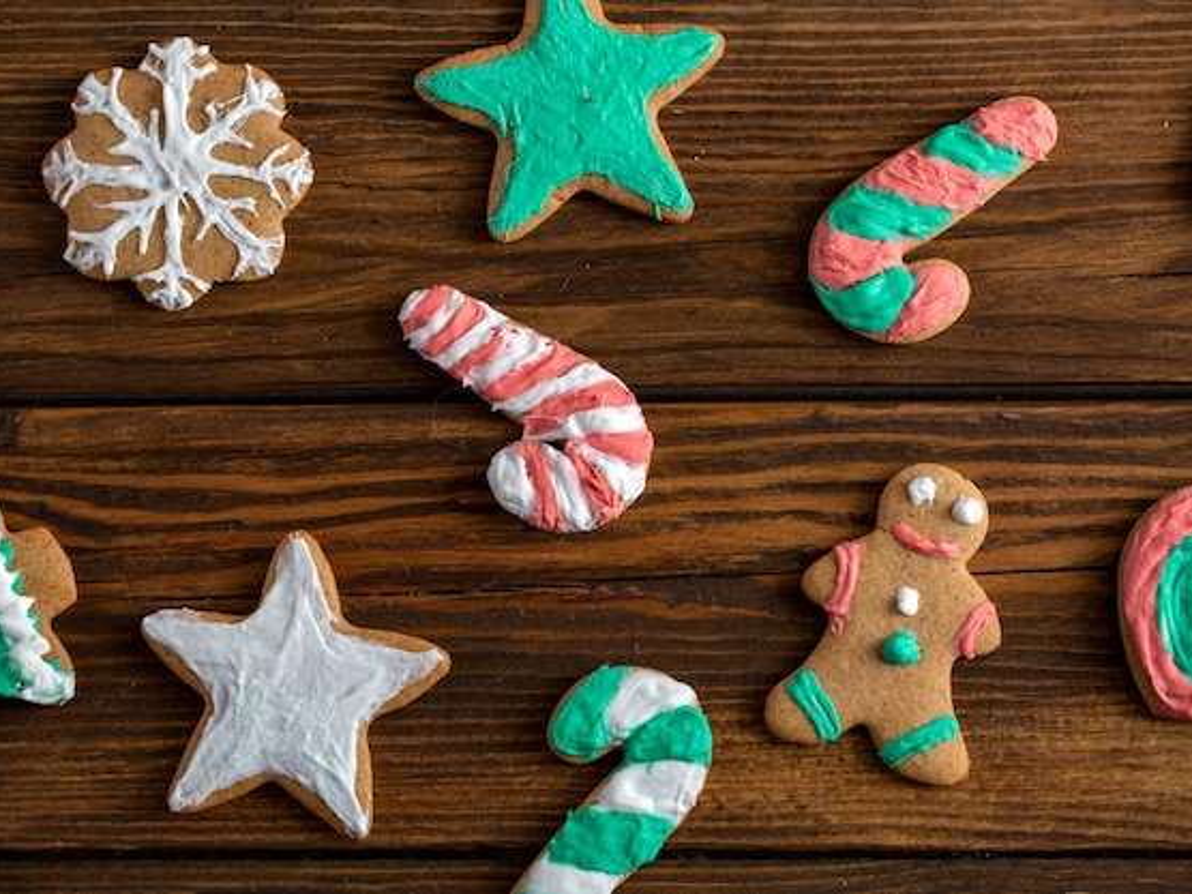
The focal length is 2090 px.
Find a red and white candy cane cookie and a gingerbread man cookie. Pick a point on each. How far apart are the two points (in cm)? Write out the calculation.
Red and white candy cane cookie: pixel (541, 412), depth ≈ 57.2 cm
Gingerbread man cookie: pixel (895, 631), depth ≈ 56.8 cm
Difference across the image ≈ 11.3 cm
Depth difference = 57.2 - 56.8 = 0.4 cm
Total distance = sqrt(difference across the image^2 + depth difference^2) = sqrt(11.3^2 + 0.4^2) = 11.3 cm
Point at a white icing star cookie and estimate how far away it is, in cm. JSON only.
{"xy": [290, 691], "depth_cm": 57.3}
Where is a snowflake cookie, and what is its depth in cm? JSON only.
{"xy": [176, 174], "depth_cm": 58.4}
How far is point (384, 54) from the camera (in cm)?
59.2
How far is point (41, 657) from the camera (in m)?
0.578
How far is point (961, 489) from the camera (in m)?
0.570
